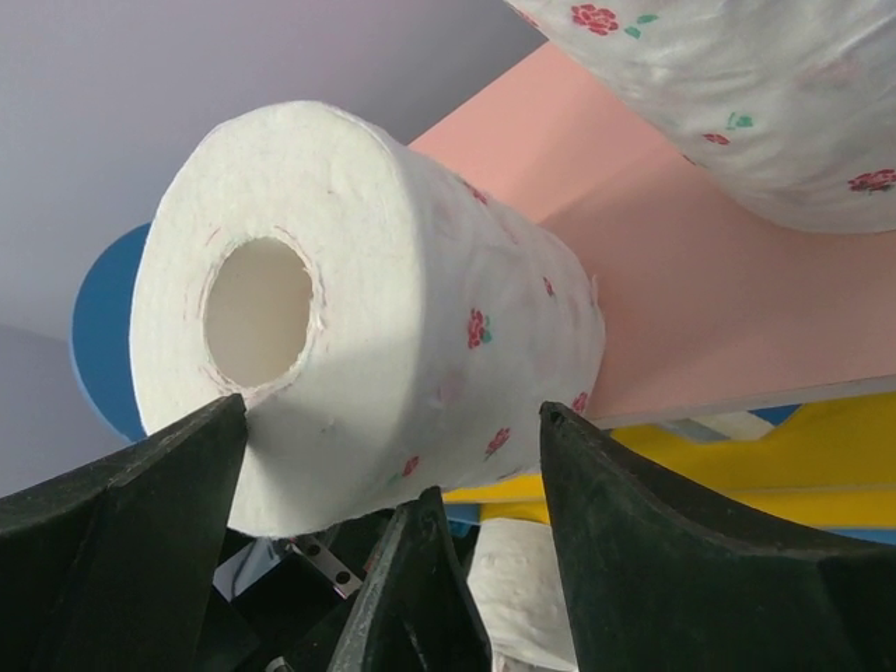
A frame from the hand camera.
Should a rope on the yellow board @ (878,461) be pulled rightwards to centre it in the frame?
no
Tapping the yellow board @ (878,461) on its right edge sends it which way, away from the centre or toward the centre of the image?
toward the centre
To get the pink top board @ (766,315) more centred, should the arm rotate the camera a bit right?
yes
